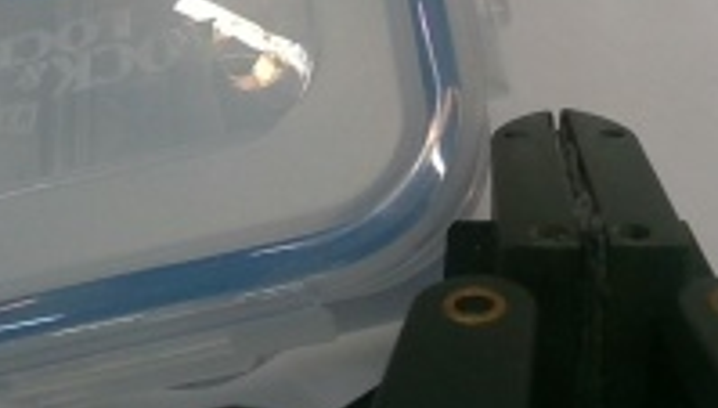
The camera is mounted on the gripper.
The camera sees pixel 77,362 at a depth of 10.1 cm.
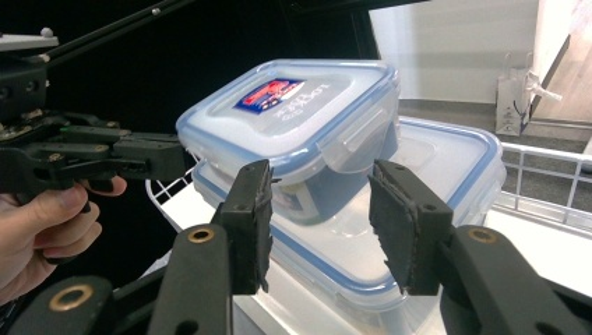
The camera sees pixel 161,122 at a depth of 113.7 cm.
